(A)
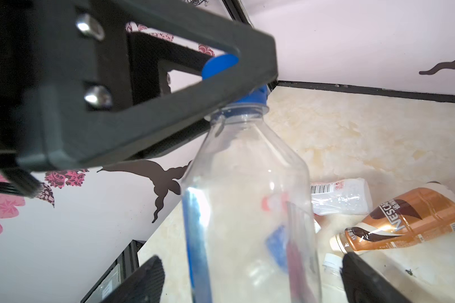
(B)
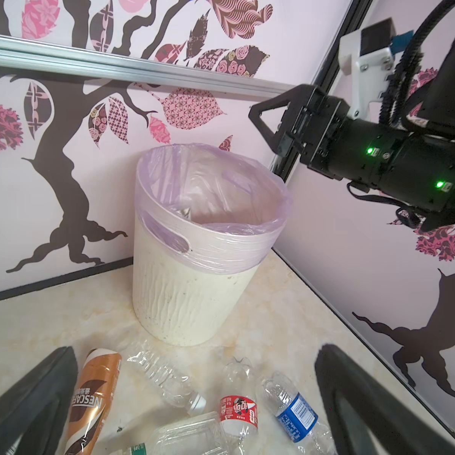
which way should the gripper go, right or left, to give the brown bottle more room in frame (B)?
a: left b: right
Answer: b
